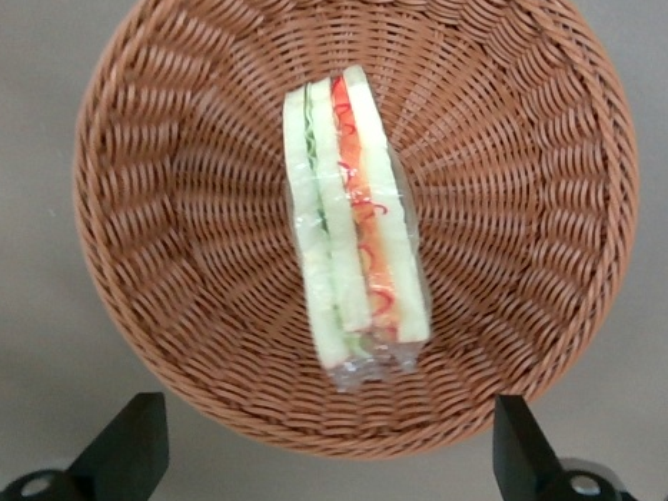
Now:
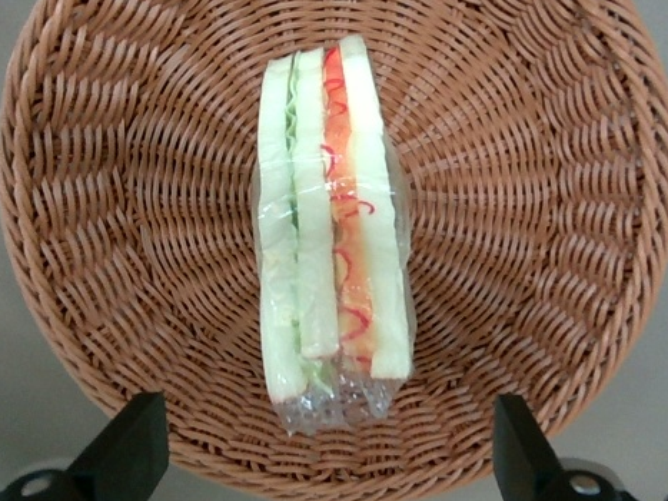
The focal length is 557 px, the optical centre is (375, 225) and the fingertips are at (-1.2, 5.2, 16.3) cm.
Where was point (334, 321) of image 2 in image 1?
[366, 302]
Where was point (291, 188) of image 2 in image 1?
[318, 200]
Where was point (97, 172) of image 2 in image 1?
[152, 201]
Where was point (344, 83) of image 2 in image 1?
[350, 107]
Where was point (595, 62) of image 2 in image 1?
[557, 66]
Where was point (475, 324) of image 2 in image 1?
[483, 294]
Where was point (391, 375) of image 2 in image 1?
[414, 339]
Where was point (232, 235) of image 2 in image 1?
[269, 241]
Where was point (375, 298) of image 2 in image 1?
[395, 280]
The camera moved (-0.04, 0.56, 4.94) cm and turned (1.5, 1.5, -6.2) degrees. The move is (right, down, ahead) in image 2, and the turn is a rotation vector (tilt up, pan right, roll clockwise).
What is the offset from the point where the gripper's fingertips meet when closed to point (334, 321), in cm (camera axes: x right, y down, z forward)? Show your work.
Match in image 1: (366, 302)
Lens distortion: small
With the camera's turn undone = (366, 302) rotated by (-1.5, -1.5, 6.2) degrees = (342, 315)
Parallax in x = 342 − 334 = 8 px, too small to triangulate
Depth by eye ≈ 17.8 cm
Right of the camera = (x − centre x) × depth ÷ focal length = (334 − 375) × 17.8 ÷ 557 = -1.3 cm
Down from the camera = (y − centre y) × depth ÷ focal length = (321 − 225) × 17.8 ÷ 557 = 3.1 cm
From the fingertips = (right, down, depth) − fingertips = (-1.3, 3.1, 17.8) − (-1.2, 5.2, 16.3) = (-0.1, -2.1, 1.5) cm
Between the fingers? no
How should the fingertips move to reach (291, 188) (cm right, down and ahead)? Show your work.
Match in image 1: (318, 200)
Lens distortion: small
With the camera's turn undone = (318, 200) rotated by (-1.5, -1.5, 6.2) degrees = (306, 208)
Parallax in y = 208 − 188 = 20 px
Pixels from centre = 208 − 225 = -17 px
Depth = (focal length × move down − pixels from centre × move ahead) ÷ parallax = (557 × 0.56 − (-17) × 4.94) ÷ 20 = (311.92 − (-83.98)) ÷ 20 = 395.9 ÷ 20 = 19.8 cm
Right of the camera = (x − centre x) × depth ÷ focal length = (291 − 375) × 19.8 ÷ 557 = -3.0 cm
Down from the camera = (y − centre y) × depth ÷ focal length = (188 − 225) × 19.8 ÷ 557 = -1.3 cm
From the fingertips = (right, down, depth) − fingertips = (-3.0, -1.3, 19.8) − (-1.2, 5.2, 16.3) = (-1.8, -6.5, 3.5) cm
Between the fingers? no
